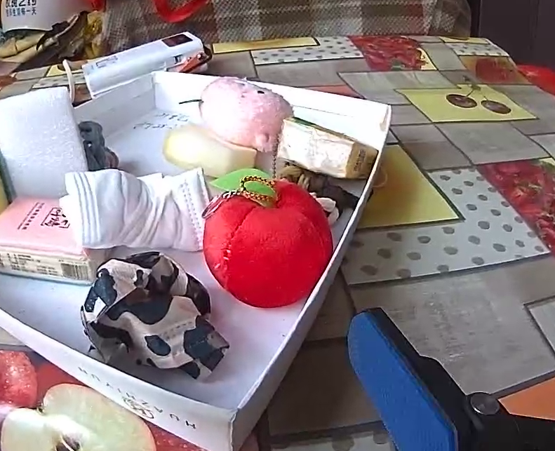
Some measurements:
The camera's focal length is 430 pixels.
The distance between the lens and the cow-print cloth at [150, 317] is 16.3 cm.
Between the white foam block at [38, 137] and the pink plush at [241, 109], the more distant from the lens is the pink plush.
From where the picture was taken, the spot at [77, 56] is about 75.0 cm away.
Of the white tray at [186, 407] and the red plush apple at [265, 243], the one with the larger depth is the red plush apple.
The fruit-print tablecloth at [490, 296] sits 22.9 cm from the camera.
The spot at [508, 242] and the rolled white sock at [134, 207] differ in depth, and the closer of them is the rolled white sock at [134, 207].
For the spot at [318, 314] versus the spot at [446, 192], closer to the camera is the spot at [318, 314].
